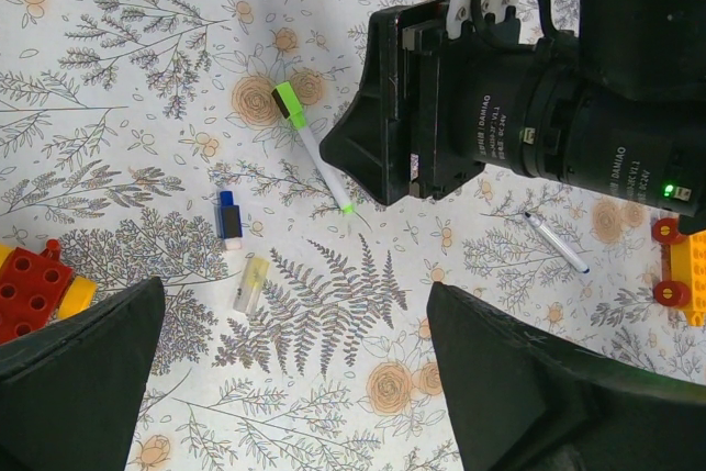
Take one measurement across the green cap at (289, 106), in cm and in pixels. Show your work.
Physical size: about 3.4 cm
Edge pixels: (278, 84), (301, 127)
Size in the image = sqrt((301 - 278)^2 + (127 - 84)^2) = 49 px
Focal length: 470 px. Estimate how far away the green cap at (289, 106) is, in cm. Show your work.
Depth = focal length * physical size / size in the image = 470 * 3.4 / 49 = 32.6 cm
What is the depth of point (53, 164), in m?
0.294
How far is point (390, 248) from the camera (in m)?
0.374
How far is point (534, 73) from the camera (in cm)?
20.0
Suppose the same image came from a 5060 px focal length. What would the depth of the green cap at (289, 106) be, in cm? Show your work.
Depth = focal length * physical size / size in the image = 5060 * 3.4 / 49 = 351.1 cm
